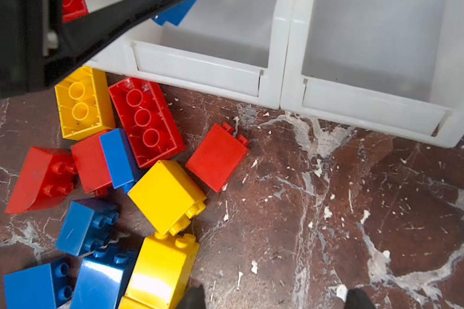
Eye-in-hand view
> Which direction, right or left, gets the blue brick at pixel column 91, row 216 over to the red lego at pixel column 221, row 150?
right
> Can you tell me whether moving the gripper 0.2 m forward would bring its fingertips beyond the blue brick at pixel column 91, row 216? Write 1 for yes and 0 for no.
1
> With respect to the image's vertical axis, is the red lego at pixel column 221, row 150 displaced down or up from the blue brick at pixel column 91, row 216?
up
